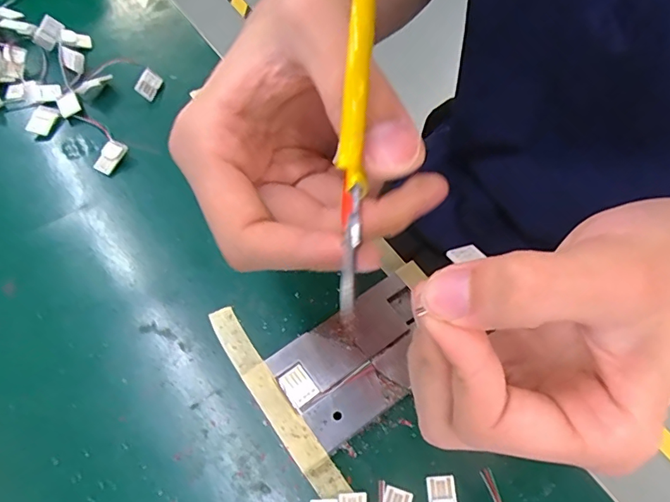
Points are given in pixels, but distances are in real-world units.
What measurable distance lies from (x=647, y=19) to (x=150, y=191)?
282 mm

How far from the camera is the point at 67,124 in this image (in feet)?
1.02

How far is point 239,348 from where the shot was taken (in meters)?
0.23

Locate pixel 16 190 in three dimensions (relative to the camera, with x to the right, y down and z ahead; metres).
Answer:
(-0.177, -0.034, 0.288)

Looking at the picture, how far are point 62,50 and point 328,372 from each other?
27.5cm

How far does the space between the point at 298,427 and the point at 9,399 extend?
12.8 centimetres

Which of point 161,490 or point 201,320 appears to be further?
point 201,320

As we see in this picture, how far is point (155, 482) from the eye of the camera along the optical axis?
20.5 centimetres

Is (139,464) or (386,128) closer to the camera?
(386,128)

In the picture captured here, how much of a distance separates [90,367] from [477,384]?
0.18 metres

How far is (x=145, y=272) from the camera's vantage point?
256mm

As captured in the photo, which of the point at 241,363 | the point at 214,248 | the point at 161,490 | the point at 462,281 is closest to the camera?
the point at 462,281

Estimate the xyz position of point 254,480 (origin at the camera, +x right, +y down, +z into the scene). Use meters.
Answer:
(-0.033, 0.096, 0.204)

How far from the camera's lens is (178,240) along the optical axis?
0.878 ft

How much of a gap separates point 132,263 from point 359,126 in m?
0.17

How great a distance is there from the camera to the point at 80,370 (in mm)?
230

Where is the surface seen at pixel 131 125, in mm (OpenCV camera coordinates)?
(-124, -77, 312)

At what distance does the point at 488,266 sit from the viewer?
0.13 meters

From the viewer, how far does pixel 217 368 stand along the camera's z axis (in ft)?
0.75

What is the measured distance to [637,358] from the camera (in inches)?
5.29

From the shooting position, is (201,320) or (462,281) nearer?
(462,281)

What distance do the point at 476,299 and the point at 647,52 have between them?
0.21 m

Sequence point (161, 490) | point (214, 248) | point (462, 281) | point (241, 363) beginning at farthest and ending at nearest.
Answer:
point (214, 248) > point (241, 363) > point (161, 490) > point (462, 281)
